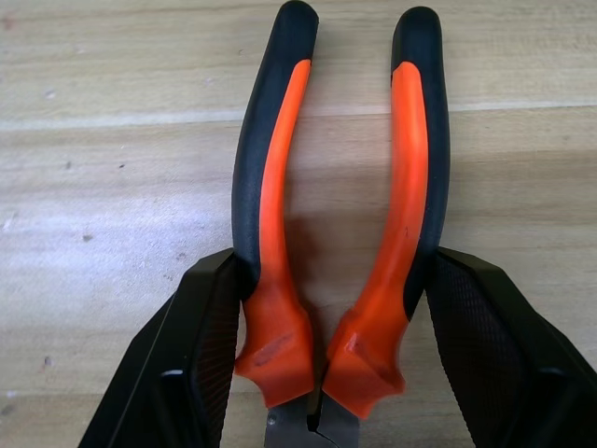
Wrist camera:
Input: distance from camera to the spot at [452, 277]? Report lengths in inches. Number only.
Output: 3.2
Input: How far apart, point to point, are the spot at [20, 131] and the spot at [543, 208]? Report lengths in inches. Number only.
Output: 6.4
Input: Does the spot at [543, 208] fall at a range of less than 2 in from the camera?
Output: no
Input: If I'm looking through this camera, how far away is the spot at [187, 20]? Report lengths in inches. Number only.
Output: 4.7
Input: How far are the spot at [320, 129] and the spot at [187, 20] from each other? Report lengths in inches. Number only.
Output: 2.2
